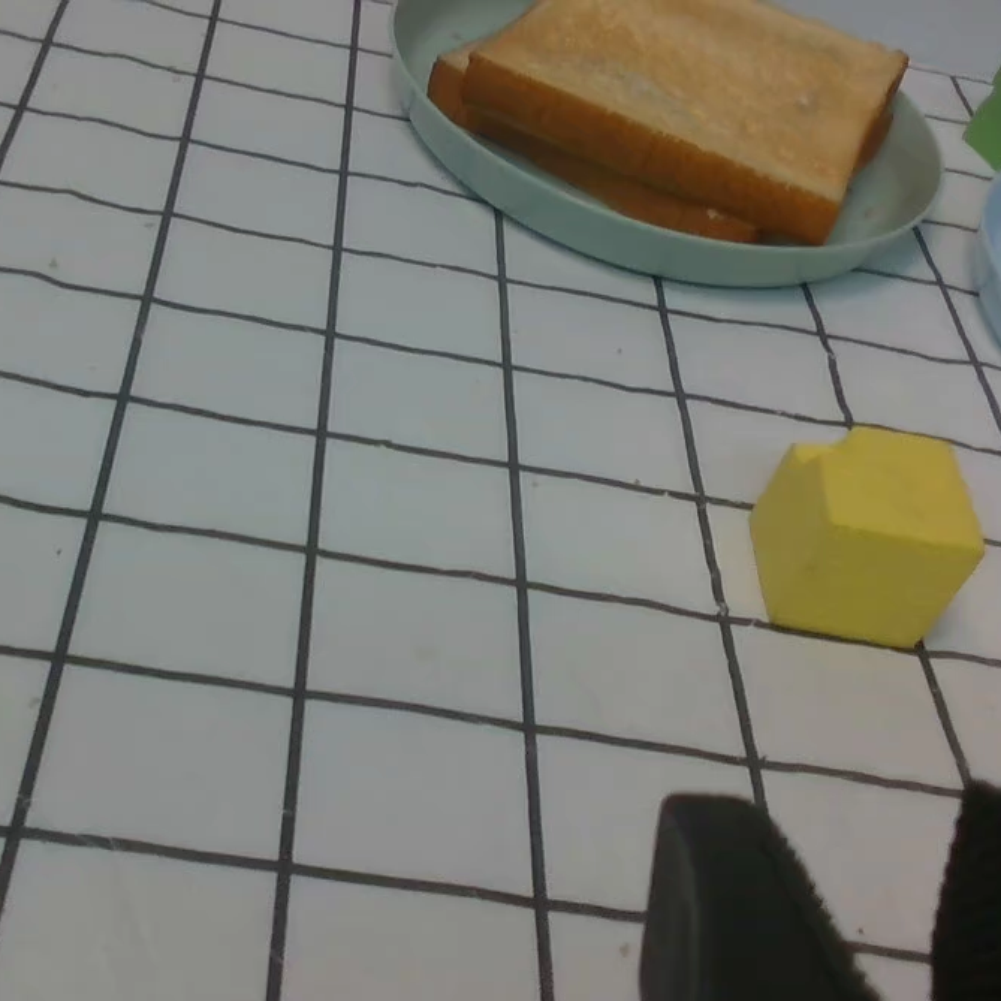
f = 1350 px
Q1. 7 cm of clearance, enough for the yellow block at column 867, row 540?
1: Yes
2: No
A1. 1

Q2. distance from camera to the yellow block at column 867, row 540?
1: 18 cm
2: 29 cm
3: 45 cm
4: 12 cm
A2. 2

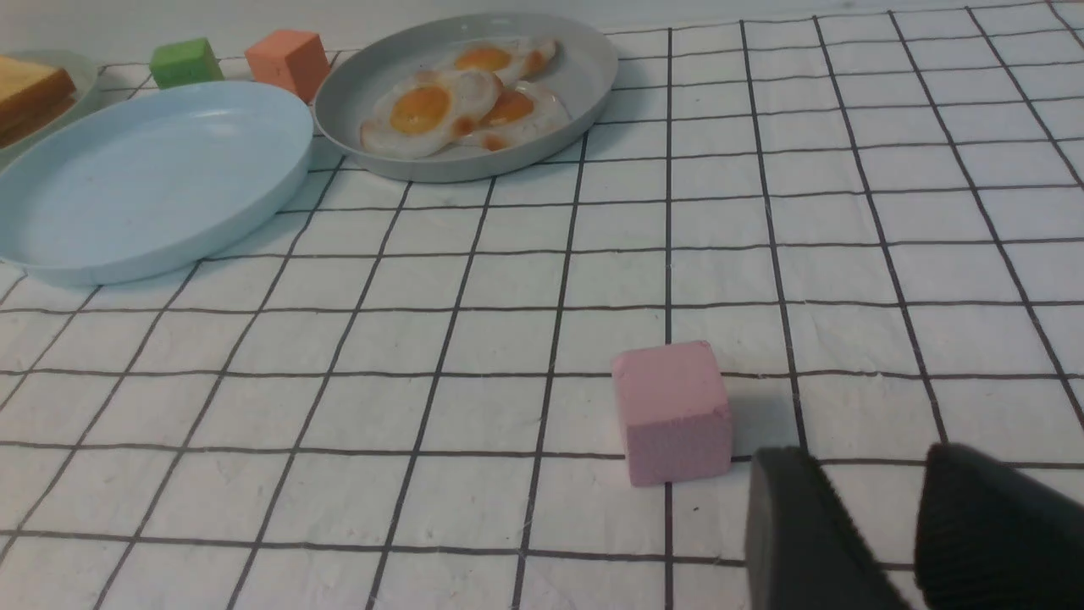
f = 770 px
Q3. distance from camera to the pink block at column 673, row 412?
1: 45 cm
2: 25 cm
3: 155 cm
4: 84 cm
A3. 2

